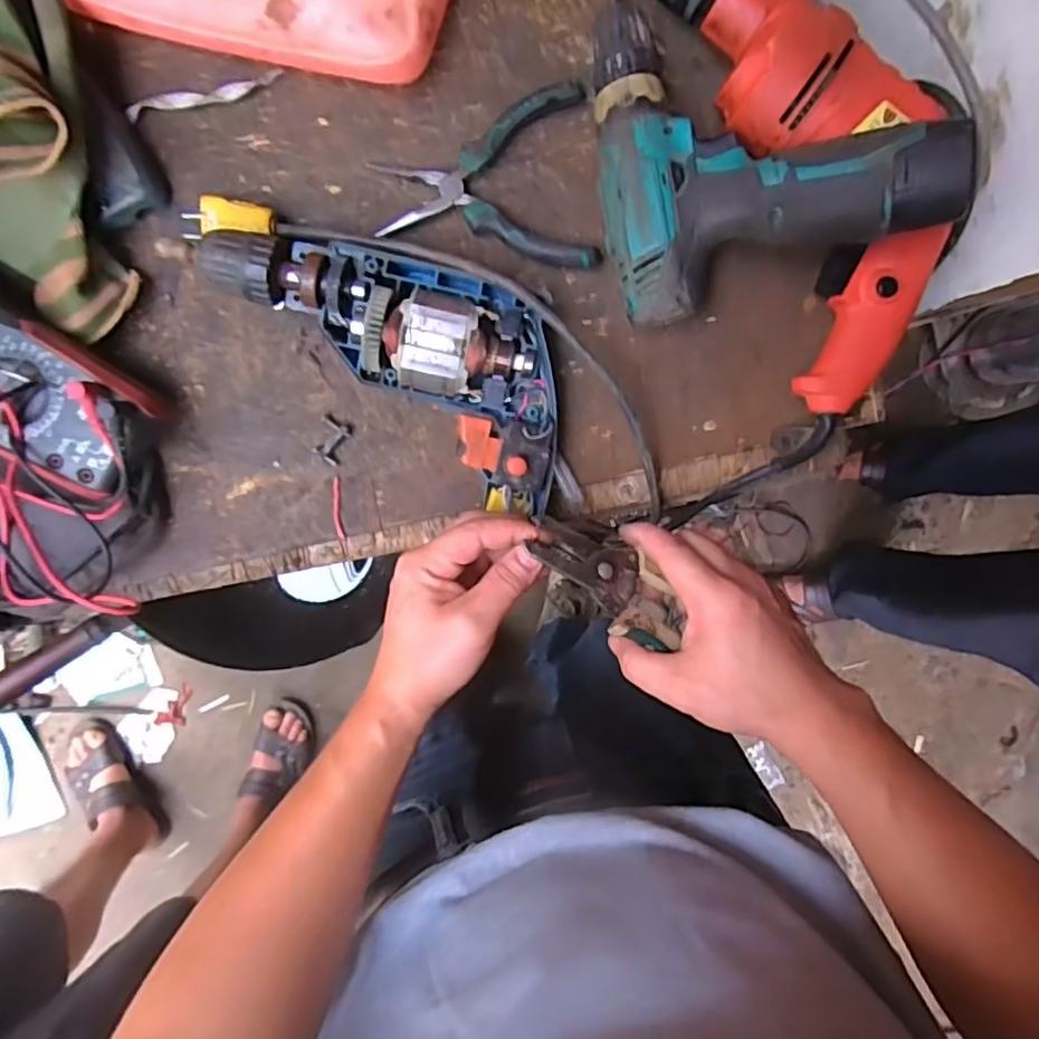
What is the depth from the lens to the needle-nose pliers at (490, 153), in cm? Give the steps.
Edges: (377, 236), (585, 86)
Real size across the line of sight ≈ 16.8 cm
Size in pixels = sqrt((585 - 377)^2 + (236 - 86)^2) = 256 px
Focal length ≈ 670 px
Depth = focal length * real size / size in pixels = 670 * 16.8 / 256 = 44.0 cm
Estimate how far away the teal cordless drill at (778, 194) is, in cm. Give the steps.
Edges: (598, 161), (974, 161)
Real size across the line of sight ≈ 22.7 cm
Size in pixels = 974 - 598 = 376 px
Depth = focal length * real size / size in pixels = 670 * 22.7 / 376 = 40.4 cm
